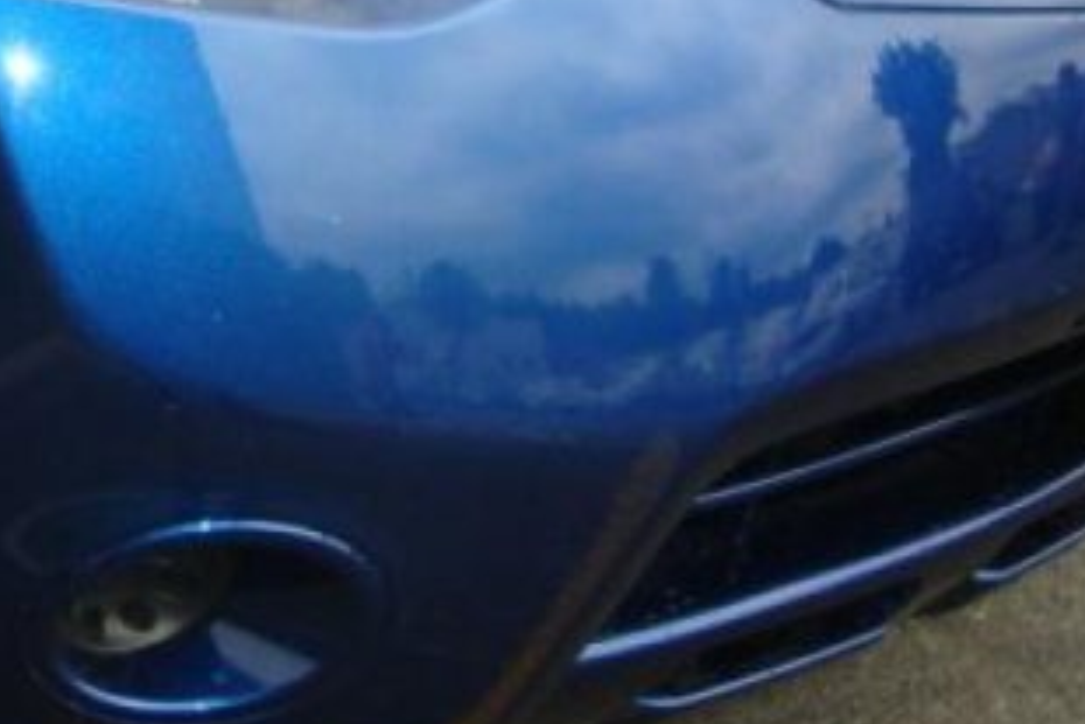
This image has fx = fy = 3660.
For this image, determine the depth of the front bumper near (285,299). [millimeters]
1891 mm
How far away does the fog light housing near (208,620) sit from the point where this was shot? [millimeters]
2003 mm
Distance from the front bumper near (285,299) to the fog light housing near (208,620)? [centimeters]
22.2 cm
